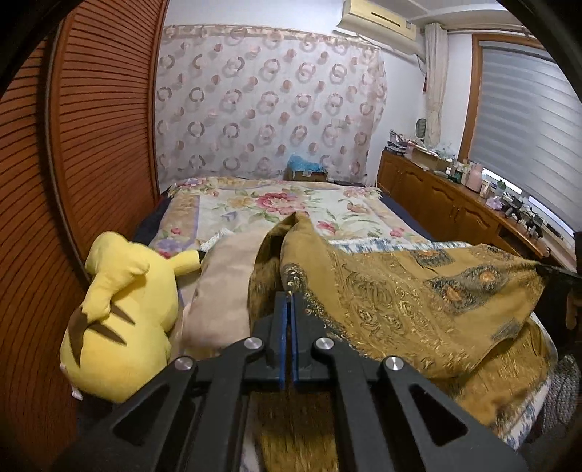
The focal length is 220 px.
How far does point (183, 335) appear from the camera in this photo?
22.7 cm

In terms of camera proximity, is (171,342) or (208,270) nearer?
(208,270)

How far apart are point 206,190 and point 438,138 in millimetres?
2153

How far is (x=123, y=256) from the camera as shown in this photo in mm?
353

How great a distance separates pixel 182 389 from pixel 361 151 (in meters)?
2.338

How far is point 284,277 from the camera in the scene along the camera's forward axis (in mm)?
124

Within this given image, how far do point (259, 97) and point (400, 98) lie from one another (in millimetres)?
1479

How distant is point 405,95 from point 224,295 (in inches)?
102.48

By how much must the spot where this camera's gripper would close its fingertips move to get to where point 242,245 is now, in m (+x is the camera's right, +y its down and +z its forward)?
(-0.068, -0.028, 0.193)

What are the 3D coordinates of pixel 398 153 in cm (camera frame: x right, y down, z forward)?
(110.6, -88.5, 193.4)

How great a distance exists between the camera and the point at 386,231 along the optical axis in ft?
3.526

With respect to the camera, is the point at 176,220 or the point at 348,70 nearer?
the point at 176,220

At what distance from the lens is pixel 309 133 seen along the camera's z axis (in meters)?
1.912

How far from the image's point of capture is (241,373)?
0.063 metres

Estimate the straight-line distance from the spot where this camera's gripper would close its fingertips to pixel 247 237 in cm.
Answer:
21.9

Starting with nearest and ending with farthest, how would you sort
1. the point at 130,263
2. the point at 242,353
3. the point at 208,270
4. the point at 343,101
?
1. the point at 242,353
2. the point at 208,270
3. the point at 130,263
4. the point at 343,101

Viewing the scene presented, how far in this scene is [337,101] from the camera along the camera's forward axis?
5.748 feet

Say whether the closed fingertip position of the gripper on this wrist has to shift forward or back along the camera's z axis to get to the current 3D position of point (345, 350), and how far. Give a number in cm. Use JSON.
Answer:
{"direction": "back", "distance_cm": 5.8}

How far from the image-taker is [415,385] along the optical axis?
0.052 metres

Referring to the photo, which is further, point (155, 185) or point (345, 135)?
point (345, 135)

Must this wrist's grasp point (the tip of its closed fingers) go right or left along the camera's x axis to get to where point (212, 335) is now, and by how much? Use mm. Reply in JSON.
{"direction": "left", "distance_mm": 79}

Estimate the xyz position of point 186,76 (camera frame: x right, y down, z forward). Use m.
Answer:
(-0.854, -1.379, 1.356)

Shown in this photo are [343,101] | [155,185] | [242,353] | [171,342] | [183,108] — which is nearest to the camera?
[242,353]

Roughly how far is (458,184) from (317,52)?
167.2 centimetres

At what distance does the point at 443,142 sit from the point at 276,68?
1734mm

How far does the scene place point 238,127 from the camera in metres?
1.747

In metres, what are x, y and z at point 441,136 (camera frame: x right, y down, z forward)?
(1.544, -1.054, 1.688)
